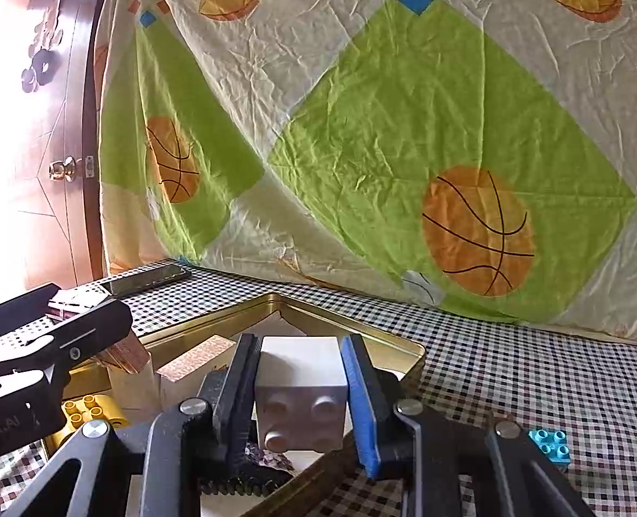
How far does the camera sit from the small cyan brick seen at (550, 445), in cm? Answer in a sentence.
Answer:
Measured from the camera, the small cyan brick seen at (550, 445) is 15.8 cm away.
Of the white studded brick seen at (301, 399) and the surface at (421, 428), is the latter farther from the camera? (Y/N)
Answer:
N.
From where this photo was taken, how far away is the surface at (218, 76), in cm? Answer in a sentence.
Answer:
The camera sees the surface at (218, 76) at a depth of 46.2 cm.
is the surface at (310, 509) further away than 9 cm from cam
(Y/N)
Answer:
Y.
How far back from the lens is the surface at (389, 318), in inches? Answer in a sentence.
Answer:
The camera is separated from the surface at (389, 318) by 17.2 in.
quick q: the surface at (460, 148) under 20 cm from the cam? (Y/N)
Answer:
N.
